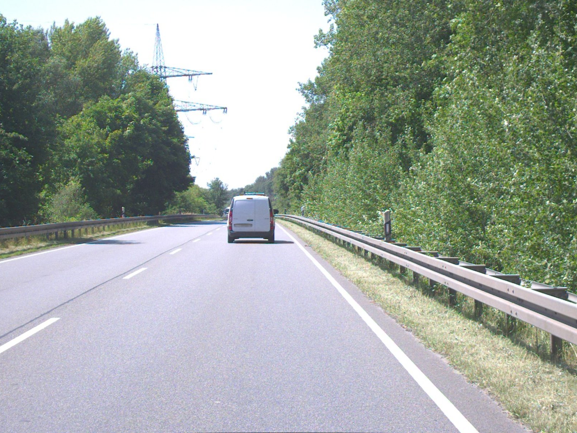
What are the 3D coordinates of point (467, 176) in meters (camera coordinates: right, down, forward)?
(3.66, -0.80, 25.32)

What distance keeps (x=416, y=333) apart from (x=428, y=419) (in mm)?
5733

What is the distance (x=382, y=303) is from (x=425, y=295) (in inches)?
30.3

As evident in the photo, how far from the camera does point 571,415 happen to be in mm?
8307

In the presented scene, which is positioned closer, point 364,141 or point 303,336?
point 303,336

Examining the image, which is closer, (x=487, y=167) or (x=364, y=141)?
(x=487, y=167)

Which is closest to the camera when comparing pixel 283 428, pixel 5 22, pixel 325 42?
pixel 283 428

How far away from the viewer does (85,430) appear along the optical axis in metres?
8.12

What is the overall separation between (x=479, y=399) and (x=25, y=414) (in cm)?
342

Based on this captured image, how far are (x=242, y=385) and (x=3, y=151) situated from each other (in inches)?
1418

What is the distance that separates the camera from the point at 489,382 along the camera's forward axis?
1017 centimetres

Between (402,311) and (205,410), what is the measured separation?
7.86 metres

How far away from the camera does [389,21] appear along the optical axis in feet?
150

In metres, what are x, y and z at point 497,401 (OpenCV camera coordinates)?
(1.58, 1.39, 9.33)

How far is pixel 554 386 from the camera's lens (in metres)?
9.53

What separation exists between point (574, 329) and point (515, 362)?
2008mm

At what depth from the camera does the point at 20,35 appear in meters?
46.8

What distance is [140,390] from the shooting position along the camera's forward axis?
981cm

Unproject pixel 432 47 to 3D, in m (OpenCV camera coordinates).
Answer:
(4.73, -5.47, 40.44)

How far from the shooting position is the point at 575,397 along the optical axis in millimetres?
9083

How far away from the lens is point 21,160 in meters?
47.6

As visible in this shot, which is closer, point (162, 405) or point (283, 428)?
point (283, 428)

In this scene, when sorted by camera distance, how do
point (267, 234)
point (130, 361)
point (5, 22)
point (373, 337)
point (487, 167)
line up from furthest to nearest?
1. point (5, 22)
2. point (267, 234)
3. point (487, 167)
4. point (373, 337)
5. point (130, 361)
